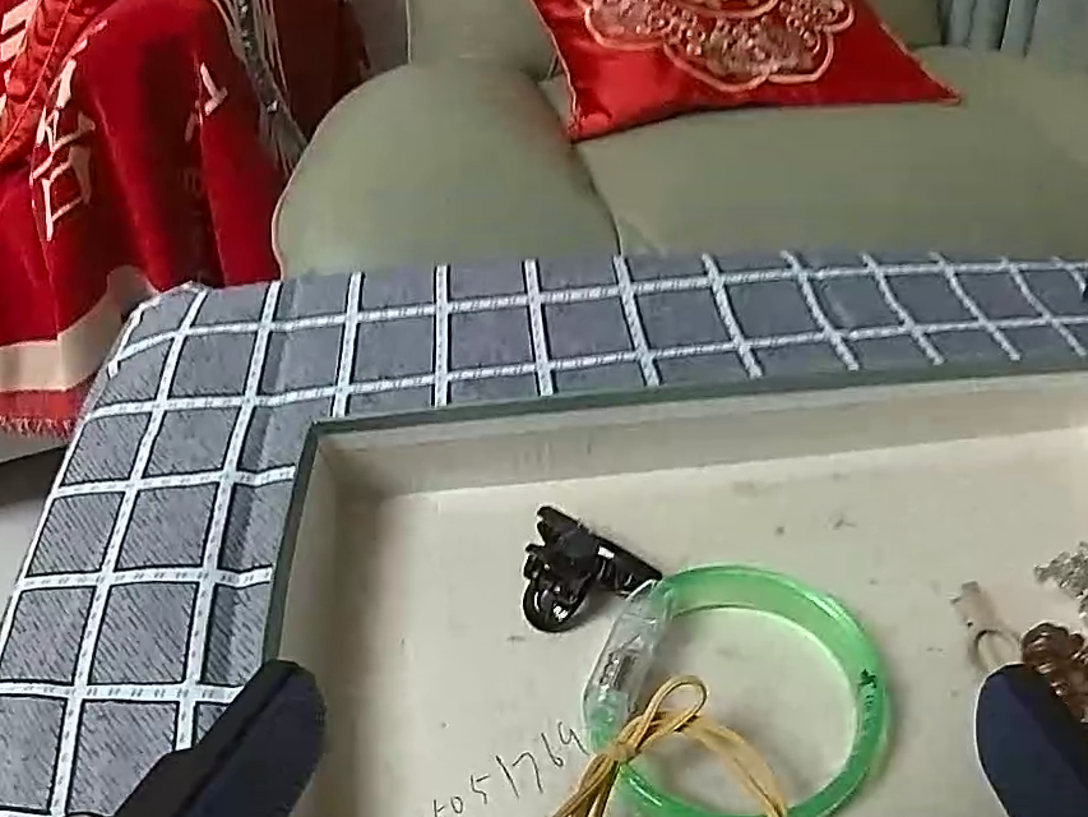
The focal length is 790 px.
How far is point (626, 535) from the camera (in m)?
0.233
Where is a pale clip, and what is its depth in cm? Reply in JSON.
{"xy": [978, 631], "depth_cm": 20.9}
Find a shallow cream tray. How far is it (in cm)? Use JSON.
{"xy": [333, 538], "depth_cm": 22.0}
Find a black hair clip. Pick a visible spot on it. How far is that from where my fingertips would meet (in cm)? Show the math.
Where the fingertips would meet: pixel (648, 647), depth ≈ 13.1 cm
Black hair clip: pixel (572, 578), depth ≈ 20.5 cm
Ahead = object depth − fingertip depth = 20.5 − 13.1 = 7.4 cm
Right of the fingertips ≈ -2.0 cm
Down from the fingertips ≈ 0.1 cm
Straight-line distance = √(ahead² + right² + down²) = √(7.4² + (-2.0)² + 0.1²) = 7.7 cm
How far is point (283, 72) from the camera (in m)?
0.890
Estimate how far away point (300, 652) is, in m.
0.181
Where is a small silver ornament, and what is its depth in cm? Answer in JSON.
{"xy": [1083, 590], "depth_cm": 21.4}
